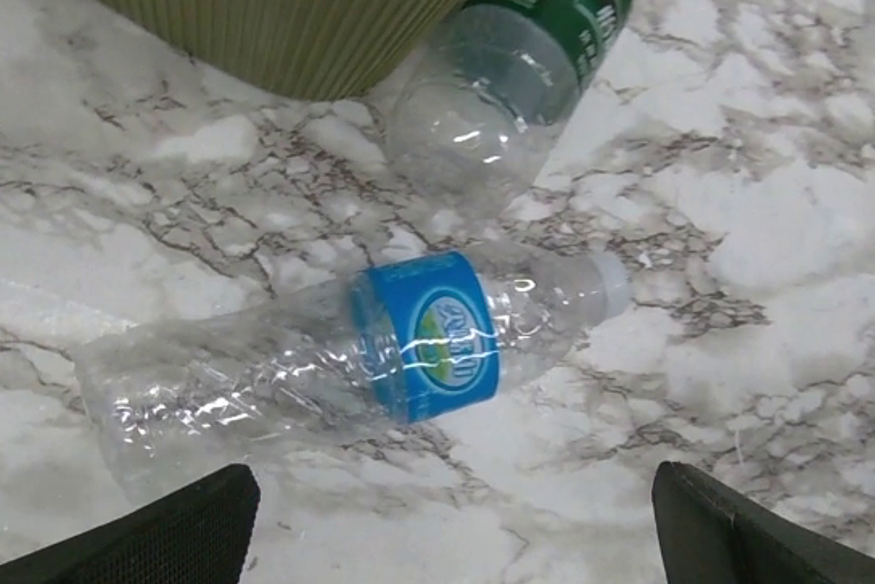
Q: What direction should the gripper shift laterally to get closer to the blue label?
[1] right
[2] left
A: 2
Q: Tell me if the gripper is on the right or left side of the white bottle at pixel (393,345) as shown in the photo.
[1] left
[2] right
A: 2
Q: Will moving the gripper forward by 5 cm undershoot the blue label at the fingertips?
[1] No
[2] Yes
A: 2
